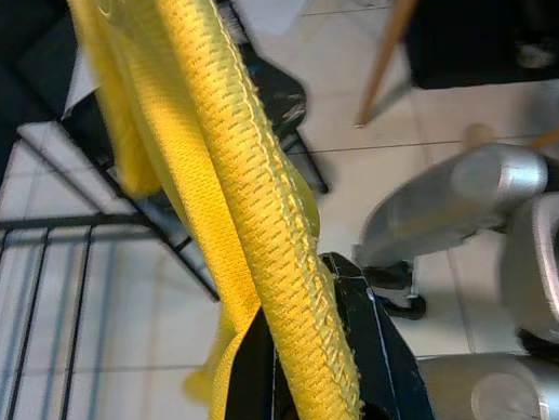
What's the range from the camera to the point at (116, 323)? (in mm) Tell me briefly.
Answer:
Estimated at 970 millimeters.
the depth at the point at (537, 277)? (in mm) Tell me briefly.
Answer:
339 millimeters, roughly.
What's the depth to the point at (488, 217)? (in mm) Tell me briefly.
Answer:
435 millimeters, roughly.
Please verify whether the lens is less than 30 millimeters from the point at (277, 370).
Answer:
No
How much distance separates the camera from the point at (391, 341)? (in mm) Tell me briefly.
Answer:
Maybe 70 millimeters.
